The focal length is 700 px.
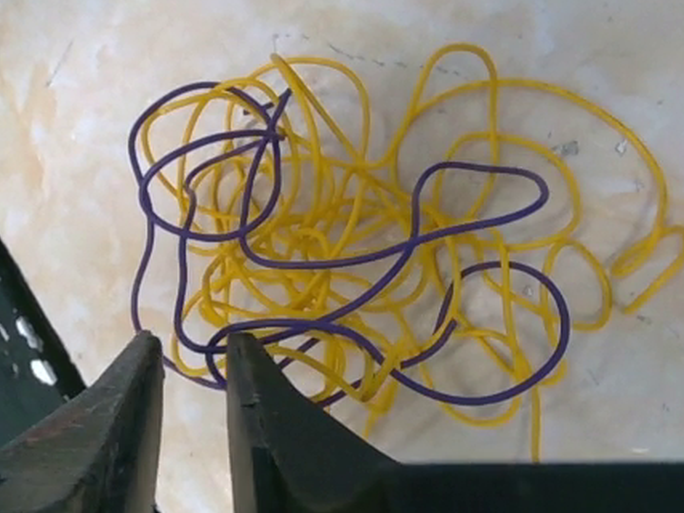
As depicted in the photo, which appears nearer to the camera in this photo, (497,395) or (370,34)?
(497,395)

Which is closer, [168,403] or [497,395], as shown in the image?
[497,395]

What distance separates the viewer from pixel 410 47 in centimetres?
22.0

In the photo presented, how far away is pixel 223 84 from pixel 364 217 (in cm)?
6.7

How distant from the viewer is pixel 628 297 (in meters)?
0.199

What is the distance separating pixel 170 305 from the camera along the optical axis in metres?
0.230

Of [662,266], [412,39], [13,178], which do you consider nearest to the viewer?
[662,266]

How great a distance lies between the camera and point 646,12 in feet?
0.676

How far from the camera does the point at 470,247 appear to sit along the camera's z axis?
0.209m

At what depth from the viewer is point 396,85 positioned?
0.722 feet

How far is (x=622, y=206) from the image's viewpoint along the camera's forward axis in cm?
20.2

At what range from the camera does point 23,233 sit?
247mm

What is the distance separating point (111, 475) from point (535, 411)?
15.0 centimetres

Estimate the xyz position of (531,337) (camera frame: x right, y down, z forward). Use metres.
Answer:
(0.050, 0.022, 0.203)

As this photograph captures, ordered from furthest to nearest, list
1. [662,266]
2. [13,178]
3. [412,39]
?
[13,178]
[412,39]
[662,266]

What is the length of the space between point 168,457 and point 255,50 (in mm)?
139

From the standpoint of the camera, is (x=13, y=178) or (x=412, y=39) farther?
(x=13, y=178)

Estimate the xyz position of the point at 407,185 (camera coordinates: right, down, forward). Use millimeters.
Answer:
(19, -21, 215)

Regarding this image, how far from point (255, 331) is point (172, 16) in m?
0.117

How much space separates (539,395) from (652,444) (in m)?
0.029

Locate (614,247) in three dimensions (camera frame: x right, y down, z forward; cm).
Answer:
(7.1, -0.2, 20.1)

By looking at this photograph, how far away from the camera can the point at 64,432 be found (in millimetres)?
86

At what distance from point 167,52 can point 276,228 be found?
7.8cm
